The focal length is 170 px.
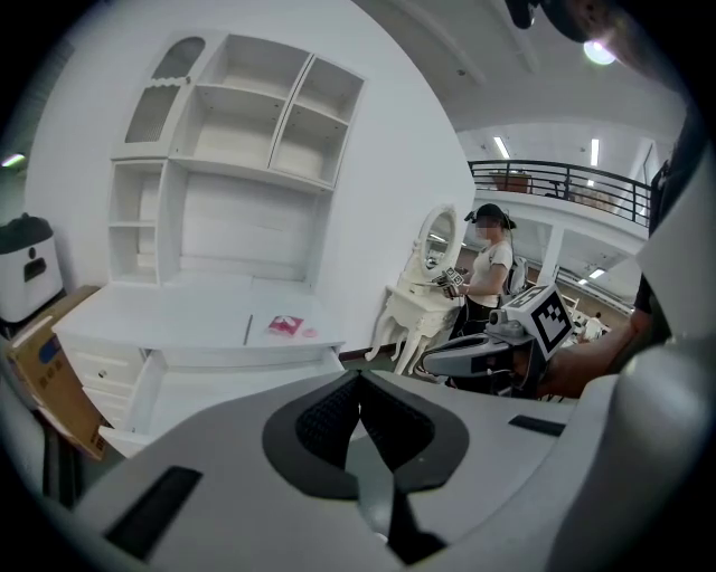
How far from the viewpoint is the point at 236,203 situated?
0.70m

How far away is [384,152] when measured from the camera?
96.3 centimetres

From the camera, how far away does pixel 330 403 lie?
0.07 metres

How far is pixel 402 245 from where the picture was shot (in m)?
1.34

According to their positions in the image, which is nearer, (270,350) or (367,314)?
(270,350)

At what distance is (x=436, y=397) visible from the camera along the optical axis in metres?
0.06

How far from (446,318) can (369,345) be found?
2.494 feet

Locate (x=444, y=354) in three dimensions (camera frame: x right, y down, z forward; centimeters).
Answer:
(10.5, 8.1, 18.0)

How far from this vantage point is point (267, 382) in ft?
1.44

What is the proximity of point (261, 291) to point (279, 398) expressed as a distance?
77.5 centimetres

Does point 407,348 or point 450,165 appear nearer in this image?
point 407,348

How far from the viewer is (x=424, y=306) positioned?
1115 millimetres

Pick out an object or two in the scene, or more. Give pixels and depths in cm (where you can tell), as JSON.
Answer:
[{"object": "packet", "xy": [284, 324], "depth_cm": 48.7}, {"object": "standing person", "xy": [489, 266]}]

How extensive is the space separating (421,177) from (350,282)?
1.03m

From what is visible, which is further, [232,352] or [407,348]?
[407,348]

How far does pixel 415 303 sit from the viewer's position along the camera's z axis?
1.18 metres

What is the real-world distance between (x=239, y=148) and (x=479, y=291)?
161.5 centimetres

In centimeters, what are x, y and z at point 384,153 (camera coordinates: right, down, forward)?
(18.9, -91.1, 96.5)
